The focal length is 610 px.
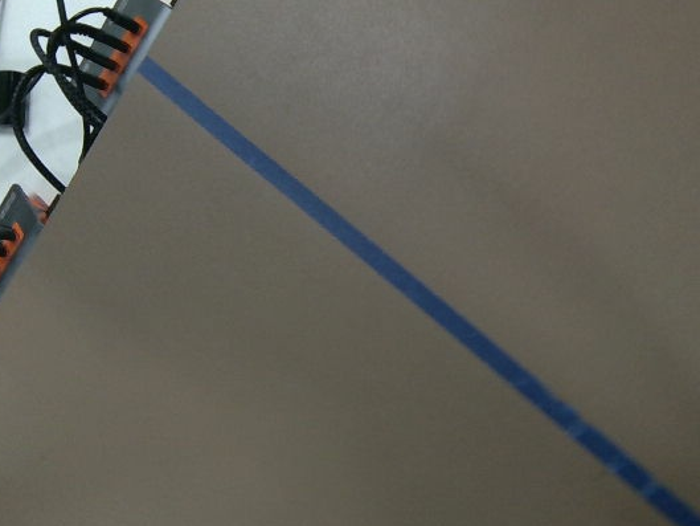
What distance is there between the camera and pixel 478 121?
0.28 metres

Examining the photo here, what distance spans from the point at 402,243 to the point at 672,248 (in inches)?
4.55

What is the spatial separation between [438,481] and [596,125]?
17.6 cm

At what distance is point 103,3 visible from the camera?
439 millimetres

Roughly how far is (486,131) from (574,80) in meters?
0.04

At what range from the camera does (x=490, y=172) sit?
0.906ft

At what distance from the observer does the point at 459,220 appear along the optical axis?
0.921 ft

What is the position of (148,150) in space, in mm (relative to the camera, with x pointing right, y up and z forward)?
(-107, 60, 331)

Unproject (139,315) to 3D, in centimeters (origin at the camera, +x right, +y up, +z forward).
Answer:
(-11.4, -2.9, 33.5)

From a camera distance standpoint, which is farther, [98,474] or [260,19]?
[98,474]

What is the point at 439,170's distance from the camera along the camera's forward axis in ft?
0.93

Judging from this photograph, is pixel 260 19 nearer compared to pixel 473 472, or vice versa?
pixel 473 472

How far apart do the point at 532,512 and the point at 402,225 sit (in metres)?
0.14

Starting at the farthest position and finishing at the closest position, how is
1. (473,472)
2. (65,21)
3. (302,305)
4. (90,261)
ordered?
(65,21)
(90,261)
(302,305)
(473,472)

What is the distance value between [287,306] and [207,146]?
0.09 m

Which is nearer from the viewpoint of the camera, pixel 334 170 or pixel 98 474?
pixel 334 170

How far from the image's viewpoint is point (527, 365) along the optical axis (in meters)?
0.27

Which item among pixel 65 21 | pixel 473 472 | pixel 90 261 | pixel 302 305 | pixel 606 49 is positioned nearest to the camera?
pixel 606 49

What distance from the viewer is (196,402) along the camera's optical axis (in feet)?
1.07

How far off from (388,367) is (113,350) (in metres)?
0.16

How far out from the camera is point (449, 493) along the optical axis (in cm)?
28.5

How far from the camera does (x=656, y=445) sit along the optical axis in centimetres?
25.7

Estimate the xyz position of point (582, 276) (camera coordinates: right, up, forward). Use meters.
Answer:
(0.101, -0.006, 0.264)
